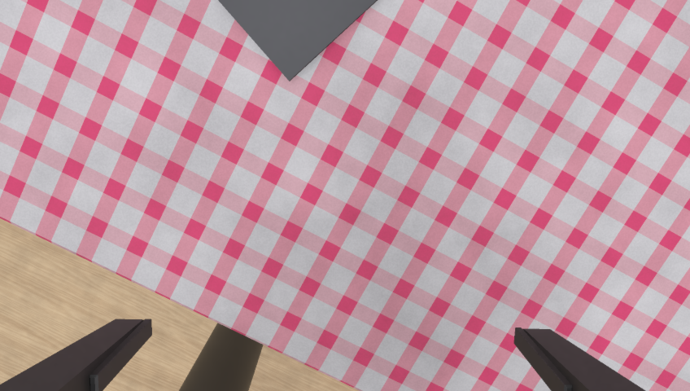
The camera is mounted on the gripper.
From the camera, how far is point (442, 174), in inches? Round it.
approx. 8 inches
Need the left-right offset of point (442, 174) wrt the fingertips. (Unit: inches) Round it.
2 inches right
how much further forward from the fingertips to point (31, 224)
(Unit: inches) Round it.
approx. 4 inches
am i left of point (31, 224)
nope
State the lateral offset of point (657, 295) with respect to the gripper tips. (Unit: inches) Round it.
6 inches right
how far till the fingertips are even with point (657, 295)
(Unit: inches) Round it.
approx. 4 inches
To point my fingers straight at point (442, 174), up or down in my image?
up
